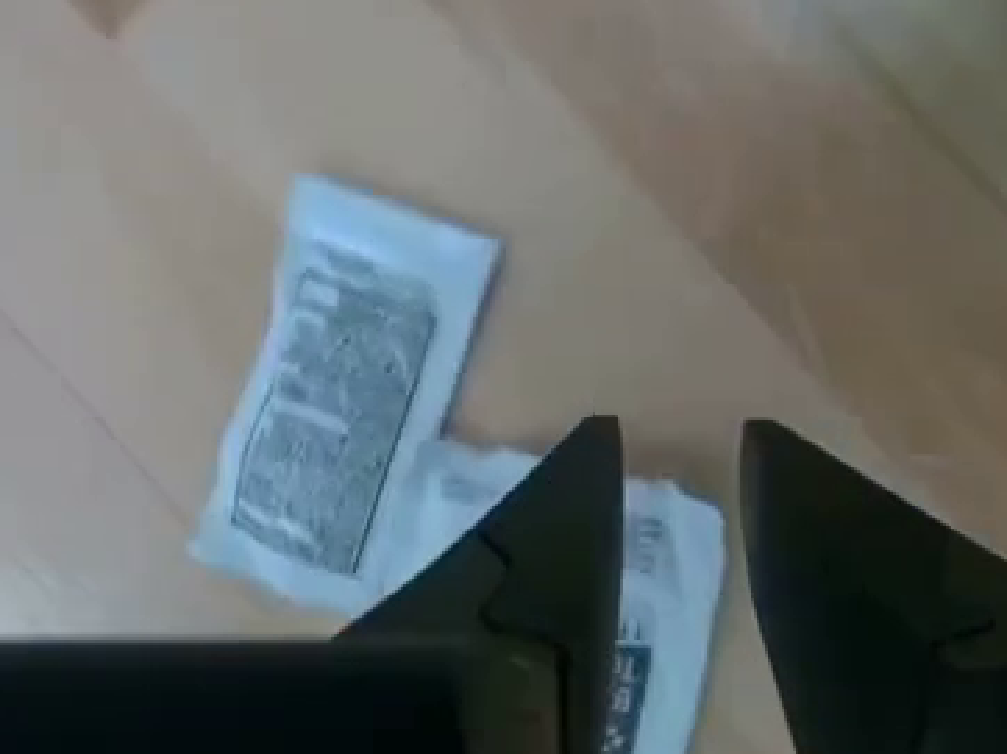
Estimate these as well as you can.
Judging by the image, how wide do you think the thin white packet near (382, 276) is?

Around 3.0 cm, I'd say.

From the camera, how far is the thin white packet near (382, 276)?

13.6 cm.

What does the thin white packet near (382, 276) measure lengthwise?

About 6.4 cm.

